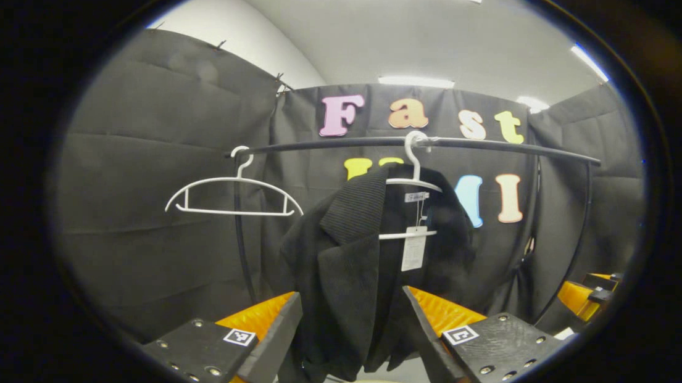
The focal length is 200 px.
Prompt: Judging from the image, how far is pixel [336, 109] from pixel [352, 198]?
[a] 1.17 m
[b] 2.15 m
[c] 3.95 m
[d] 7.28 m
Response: a

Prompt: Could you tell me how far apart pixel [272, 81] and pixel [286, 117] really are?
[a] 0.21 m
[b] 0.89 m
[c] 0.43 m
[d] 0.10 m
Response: c

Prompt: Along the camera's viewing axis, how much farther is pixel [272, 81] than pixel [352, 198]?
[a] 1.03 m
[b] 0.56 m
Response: a

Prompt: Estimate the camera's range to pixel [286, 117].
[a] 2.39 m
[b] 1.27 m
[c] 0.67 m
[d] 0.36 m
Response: b

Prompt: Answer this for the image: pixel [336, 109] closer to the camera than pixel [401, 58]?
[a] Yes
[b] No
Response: a

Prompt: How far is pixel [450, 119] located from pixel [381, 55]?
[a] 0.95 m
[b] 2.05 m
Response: b

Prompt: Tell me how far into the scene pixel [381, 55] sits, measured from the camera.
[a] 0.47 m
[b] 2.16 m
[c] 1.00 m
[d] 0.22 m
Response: b

